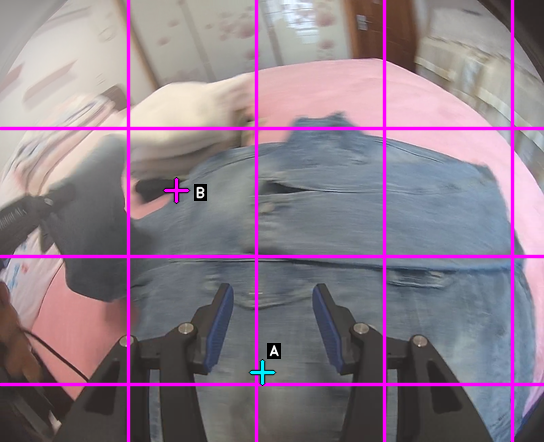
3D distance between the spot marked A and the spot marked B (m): 0.320
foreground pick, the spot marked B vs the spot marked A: spot marked A
